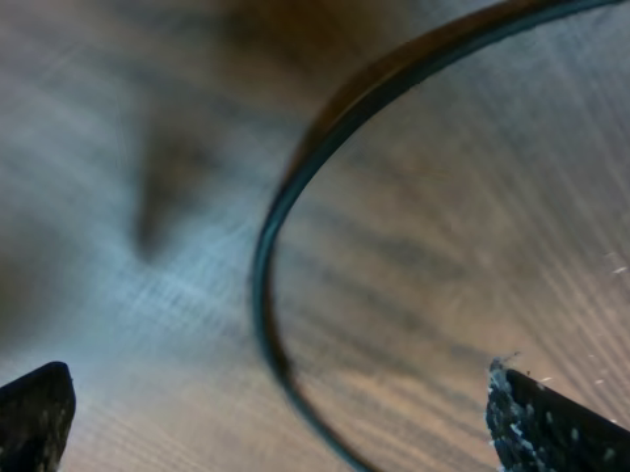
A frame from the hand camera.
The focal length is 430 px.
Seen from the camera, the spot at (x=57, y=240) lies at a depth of 11 centimetres.
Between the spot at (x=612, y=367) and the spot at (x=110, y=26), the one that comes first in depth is the spot at (x=110, y=26).
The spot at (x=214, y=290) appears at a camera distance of 12 centimetres.
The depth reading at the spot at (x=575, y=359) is 13 centimetres.
